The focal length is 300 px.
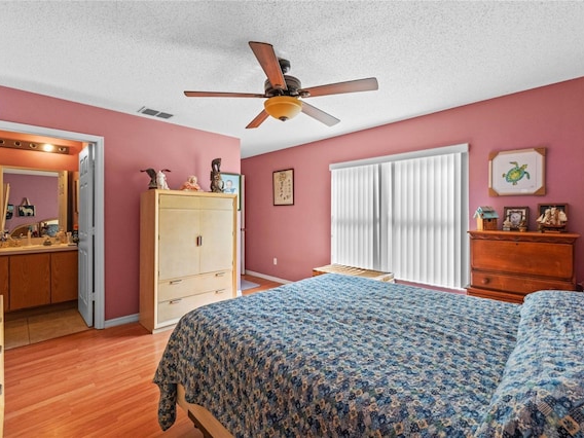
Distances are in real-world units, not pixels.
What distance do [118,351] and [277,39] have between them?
2.96 meters

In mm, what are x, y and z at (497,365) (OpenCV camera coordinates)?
(777, 554, 1108)

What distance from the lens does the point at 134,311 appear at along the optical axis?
359 centimetres

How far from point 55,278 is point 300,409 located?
4.10 meters

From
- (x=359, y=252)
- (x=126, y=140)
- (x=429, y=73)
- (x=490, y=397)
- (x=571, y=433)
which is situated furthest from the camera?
(x=359, y=252)

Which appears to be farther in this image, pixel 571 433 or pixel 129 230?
pixel 129 230

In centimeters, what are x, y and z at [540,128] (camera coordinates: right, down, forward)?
(225, -82, 264)

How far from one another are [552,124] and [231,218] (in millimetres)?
3408

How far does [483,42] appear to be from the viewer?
1.97m

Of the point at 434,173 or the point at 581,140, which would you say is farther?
the point at 434,173

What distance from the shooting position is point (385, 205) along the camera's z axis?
12.8 feet

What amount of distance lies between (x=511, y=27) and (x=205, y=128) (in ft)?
11.0

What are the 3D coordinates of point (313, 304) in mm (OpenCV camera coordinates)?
(135, 537, 1875)

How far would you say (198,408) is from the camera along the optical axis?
1.68 m

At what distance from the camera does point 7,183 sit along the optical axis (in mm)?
3947

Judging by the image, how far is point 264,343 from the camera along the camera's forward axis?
136cm

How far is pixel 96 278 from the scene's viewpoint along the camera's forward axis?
3.32m

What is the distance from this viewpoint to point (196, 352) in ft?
5.32

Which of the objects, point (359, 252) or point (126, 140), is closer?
point (126, 140)

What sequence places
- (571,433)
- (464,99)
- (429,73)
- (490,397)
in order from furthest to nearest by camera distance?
1. (464,99)
2. (429,73)
3. (490,397)
4. (571,433)

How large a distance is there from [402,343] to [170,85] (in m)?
2.75

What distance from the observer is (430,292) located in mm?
2143

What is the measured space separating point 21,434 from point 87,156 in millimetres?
2622
